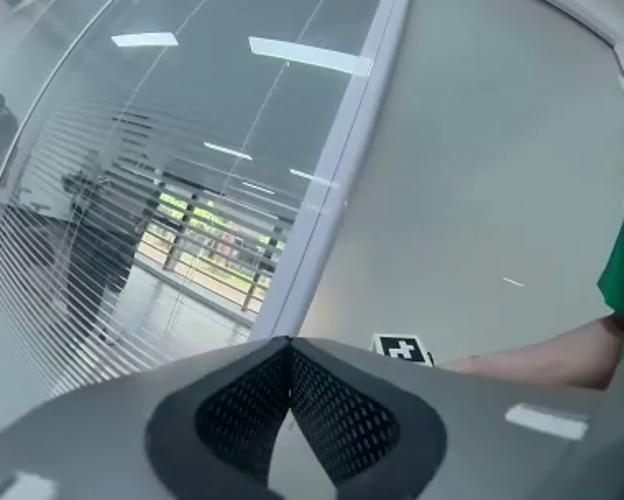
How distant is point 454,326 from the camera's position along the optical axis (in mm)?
404

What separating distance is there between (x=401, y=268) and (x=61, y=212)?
2.627 feet

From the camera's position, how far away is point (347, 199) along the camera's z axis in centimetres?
39.7

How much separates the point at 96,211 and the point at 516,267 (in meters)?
0.885

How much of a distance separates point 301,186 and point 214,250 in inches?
7.55

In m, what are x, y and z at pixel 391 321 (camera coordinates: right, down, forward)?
(0.135, 0.122, 0.414)

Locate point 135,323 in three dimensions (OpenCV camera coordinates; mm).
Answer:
(-347, 157, 423)

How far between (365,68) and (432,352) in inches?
21.19

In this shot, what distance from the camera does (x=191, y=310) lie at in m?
0.417

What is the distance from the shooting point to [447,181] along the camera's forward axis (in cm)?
42.4

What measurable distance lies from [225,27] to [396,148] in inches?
21.05

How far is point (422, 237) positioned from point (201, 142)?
0.461m

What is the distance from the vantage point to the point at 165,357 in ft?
1.362

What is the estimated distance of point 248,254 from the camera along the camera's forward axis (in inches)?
16.24

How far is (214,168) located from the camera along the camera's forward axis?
431 mm

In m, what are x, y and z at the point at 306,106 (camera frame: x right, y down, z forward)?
(-0.007, -0.276, 0.428)

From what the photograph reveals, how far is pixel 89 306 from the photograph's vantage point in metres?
0.432

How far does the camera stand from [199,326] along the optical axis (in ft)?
1.359
